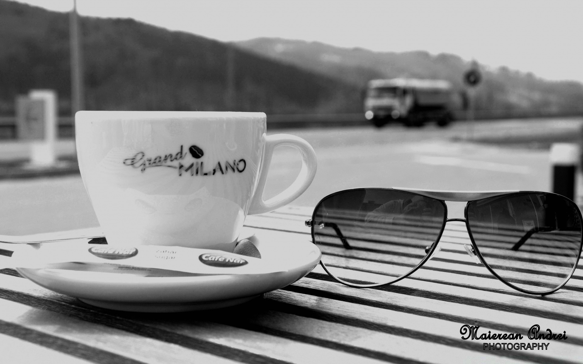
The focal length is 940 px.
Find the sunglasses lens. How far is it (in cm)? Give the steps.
Position in the image: (376, 233)
Opposite edges: (314, 242), (444, 222)
Span in pixels = √((444 − 314)² + (242 − 222)²) = 132 px
Real span ≈ 7.0 cm
Depth = focal length × real span / span in pixels = 940 × 7.0 / 132 = 49.8 cm
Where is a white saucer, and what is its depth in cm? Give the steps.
Position in the image: (180, 285)
Opposite edges: (24, 276), (318, 262)
Span in pixels = √((318 − 24)² + (276 − 262)²) = 294 px
Real span ≈ 12.2 cm
Depth = focal length × real span / span in pixels = 940 × 12.2 / 294 = 39.0 cm
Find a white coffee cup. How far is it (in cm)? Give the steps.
Position in the image: (180, 174)
Opposite edges: (80, 170), (313, 177)
Span in pixels = √((313 − 80)² + (177 − 170)²) = 233 px
Real span ≈ 10.8 cm
Depth = focal length × real span / span in pixels = 940 × 10.8 / 233 = 43.6 cm
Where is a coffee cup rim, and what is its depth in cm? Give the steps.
Position in the image: (166, 115)
Opposite edges: (75, 115), (266, 115)
Span in pixels = 266 − 75 = 191 px
Real span ≈ 8.7 cm
Depth = focal length × real span / span in pixels = 940 × 8.7 / 191 = 42.8 cm
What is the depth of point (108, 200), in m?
0.441
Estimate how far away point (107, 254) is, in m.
0.397
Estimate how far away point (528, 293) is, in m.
0.445
